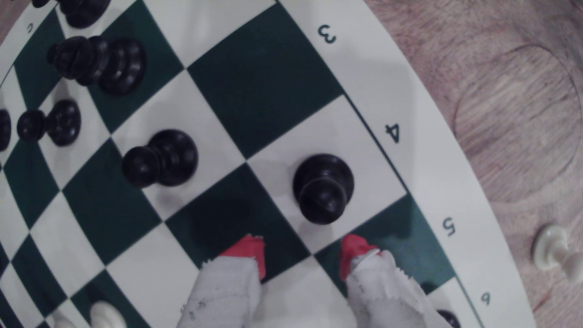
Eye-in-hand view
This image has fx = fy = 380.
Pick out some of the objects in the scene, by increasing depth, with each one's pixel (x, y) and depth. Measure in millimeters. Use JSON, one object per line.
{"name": "black chess piece", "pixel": [323, 184], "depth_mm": 91}
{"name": "black chess piece", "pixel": [118, 66], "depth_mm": 100}
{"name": "black chess piece", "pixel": [170, 158], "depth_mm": 104}
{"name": "white chess piece", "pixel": [551, 250], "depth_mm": 106}
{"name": "black chess piece", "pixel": [62, 124], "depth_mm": 106}
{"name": "green white chessboard", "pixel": [260, 88], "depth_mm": 111}

